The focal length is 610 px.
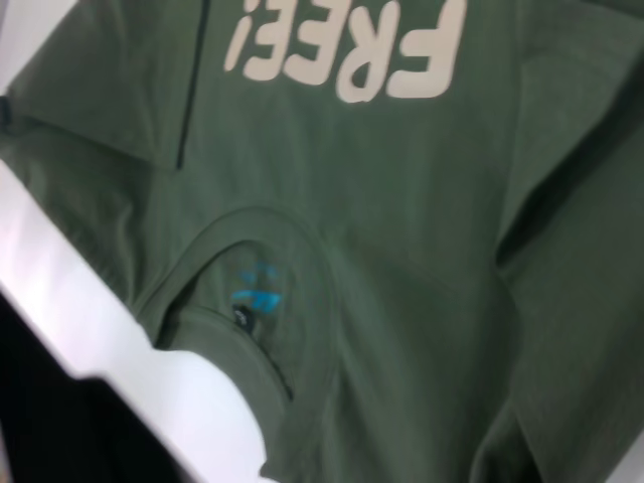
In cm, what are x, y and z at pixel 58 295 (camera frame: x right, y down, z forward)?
(-22.1, 4.2, 50.6)

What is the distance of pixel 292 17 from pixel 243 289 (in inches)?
6.19

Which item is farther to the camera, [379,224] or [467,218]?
[379,224]

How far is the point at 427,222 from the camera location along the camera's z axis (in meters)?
0.269

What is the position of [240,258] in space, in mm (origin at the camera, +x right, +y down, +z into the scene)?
(-50, 8, 348)

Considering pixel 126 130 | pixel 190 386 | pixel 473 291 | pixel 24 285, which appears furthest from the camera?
pixel 24 285

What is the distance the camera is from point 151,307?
395mm

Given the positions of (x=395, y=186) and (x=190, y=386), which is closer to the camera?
(x=395, y=186)

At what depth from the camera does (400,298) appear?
0.268 meters

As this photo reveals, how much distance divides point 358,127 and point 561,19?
0.105 m

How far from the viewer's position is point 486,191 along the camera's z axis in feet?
0.830

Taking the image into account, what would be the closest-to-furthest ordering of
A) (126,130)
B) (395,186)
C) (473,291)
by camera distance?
1. (473,291)
2. (395,186)
3. (126,130)

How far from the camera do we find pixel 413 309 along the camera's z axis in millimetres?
263

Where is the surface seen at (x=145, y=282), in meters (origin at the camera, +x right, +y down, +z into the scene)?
(-0.121, 0.025, 0.405)

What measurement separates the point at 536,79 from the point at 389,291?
0.106 m

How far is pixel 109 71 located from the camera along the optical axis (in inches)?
17.87

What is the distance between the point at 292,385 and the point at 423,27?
18.4 cm

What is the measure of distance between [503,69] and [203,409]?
0.797 feet

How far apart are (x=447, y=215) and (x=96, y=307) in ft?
1.010

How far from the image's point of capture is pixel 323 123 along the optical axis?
32.2 centimetres

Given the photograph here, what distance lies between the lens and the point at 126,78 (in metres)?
0.448

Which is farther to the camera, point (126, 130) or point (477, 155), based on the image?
point (126, 130)

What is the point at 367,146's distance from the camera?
299 mm
